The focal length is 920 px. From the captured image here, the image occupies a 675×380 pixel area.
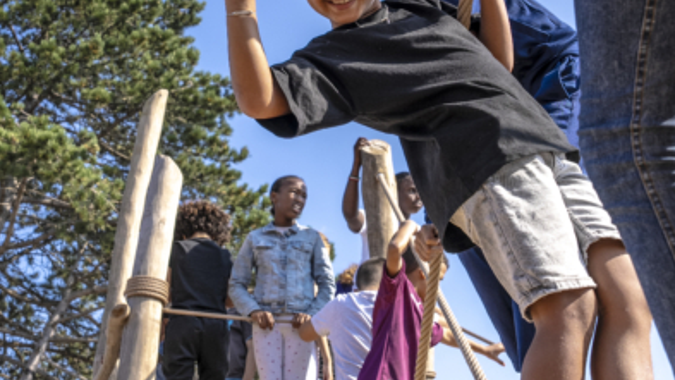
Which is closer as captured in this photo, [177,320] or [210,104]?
[177,320]

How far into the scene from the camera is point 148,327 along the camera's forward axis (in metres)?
4.78

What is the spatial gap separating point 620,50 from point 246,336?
4870 mm

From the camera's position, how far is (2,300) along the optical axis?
18.4 metres

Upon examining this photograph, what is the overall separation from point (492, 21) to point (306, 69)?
2.19 ft

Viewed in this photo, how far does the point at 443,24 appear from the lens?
2290mm

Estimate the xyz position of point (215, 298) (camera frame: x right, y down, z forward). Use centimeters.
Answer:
(-75, 67, 578)

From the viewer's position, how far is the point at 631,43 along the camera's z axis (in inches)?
72.0

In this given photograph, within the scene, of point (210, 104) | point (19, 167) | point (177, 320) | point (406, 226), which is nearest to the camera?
point (406, 226)

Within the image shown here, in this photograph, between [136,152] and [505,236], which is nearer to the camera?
[505,236]

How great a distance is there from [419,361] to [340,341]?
2652 millimetres

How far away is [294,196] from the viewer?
6447 mm

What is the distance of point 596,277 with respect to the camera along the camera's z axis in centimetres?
210

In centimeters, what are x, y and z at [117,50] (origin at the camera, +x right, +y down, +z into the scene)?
(-442, -281, 1938)

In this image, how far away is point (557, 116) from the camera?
2.98 m

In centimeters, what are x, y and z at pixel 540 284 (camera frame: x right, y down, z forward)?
(43, 20, 193)

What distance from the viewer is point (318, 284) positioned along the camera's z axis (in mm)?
6225

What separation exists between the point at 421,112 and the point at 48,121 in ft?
53.8

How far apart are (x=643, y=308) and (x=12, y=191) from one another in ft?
57.1

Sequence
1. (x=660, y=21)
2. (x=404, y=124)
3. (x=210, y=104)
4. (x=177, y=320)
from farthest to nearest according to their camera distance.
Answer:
1. (x=210, y=104)
2. (x=177, y=320)
3. (x=404, y=124)
4. (x=660, y=21)

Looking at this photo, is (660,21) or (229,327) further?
(229,327)

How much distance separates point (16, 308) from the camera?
18.3 m

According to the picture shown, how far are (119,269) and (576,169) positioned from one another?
12.7 feet
